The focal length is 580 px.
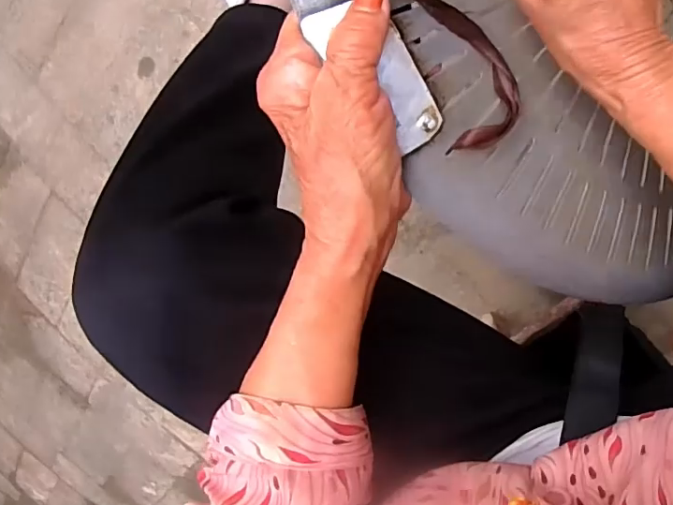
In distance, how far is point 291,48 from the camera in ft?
0.786

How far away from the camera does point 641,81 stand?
221 mm

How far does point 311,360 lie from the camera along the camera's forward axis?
0.262 m

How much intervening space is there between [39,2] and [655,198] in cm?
78.2

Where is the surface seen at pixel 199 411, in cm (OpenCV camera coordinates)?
(-7.7, 8.2, 29.7)

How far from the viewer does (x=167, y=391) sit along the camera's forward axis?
29.1cm

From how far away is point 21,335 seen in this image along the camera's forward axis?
97.6 cm

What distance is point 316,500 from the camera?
26.5 cm

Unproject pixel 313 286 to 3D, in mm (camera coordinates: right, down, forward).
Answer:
(-10, 15, 256)

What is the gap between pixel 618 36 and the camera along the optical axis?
0.713ft

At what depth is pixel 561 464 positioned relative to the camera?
0.243 meters

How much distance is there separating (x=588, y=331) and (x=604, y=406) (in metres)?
0.066

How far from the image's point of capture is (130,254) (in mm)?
276

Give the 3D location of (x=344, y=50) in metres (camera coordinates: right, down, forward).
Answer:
(0.000, -0.082, 0.226)
